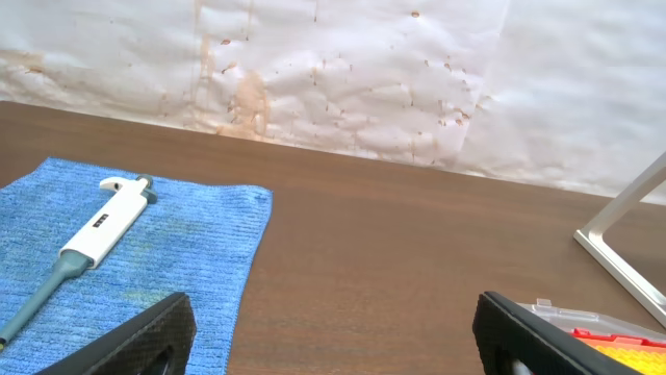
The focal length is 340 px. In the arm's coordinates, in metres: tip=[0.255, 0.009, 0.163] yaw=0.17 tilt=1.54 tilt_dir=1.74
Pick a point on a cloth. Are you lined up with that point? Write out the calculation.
Cloth: at (199, 250)
Where the gripper would land if lowered vertically: below the picture
Error right in the picture ~ -0.115 m
Error up in the picture ~ 0.193 m
Picture right, in the arm's axes = (cos(yaw), sin(yaw)) = (cos(0.17), sin(0.17)) = (0.986, 0.169)
Picture up, in the arm's axes = (-sin(yaw), cos(yaw)) = (-0.169, 0.986)
Move = error right * picture right + error up * picture up = -0.115 * (0.986, 0.169) + 0.193 * (-0.169, 0.986) = (-0.146, 0.171) m
Target = tip + move = (0.255, 0.009) + (-0.146, 0.171) = (0.109, 0.180) m
Length of the move = sqrt((-0.146)**2 + 0.171**2) = 0.225 m
Lined up (within 0.02 m)? 0.225 >= 0.02, so no
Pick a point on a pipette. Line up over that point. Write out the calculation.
Pipette: at (99, 229)
Where the gripper would land if lowered vertically: below the picture
Error right in the picture ~ -0.204 m
Error up in the picture ~ 0.177 m
Picture right, in the arm's axes = (cos(yaw), sin(yaw)) = (cos(0.17), sin(0.17)) = (0.986, 0.169)
Picture up, in the arm's axes = (-sin(yaw), cos(yaw)) = (-0.169, 0.986)
Move = error right * picture right + error up * picture up = -0.204 * (0.986, 0.169) + 0.177 * (-0.169, 0.986) = (-0.231, 0.140) m
Target = tip + move = (0.255, 0.009) + (-0.231, 0.140) = (0.024, 0.149) m
Length of the move = sqrt((-0.231)**2 + 0.140**2) = 0.270 m
Lined up already (within 0.02 m)? 0.270 >= 0.02, so no
